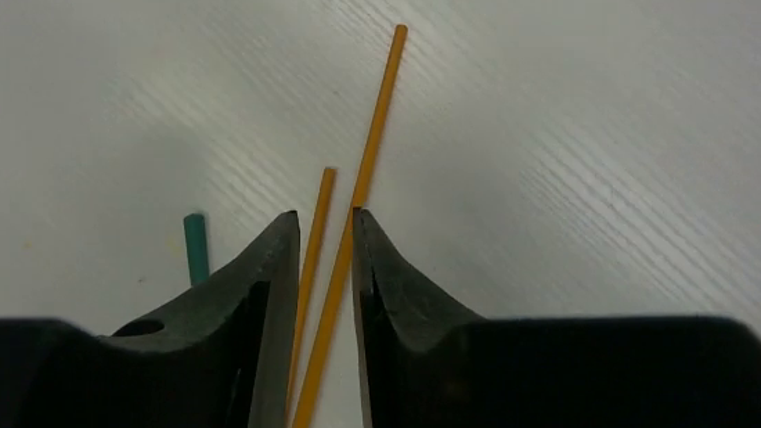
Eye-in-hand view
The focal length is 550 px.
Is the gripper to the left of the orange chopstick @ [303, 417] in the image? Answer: No.
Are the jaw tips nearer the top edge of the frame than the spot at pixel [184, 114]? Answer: No.
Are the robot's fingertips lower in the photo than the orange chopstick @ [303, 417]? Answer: No.
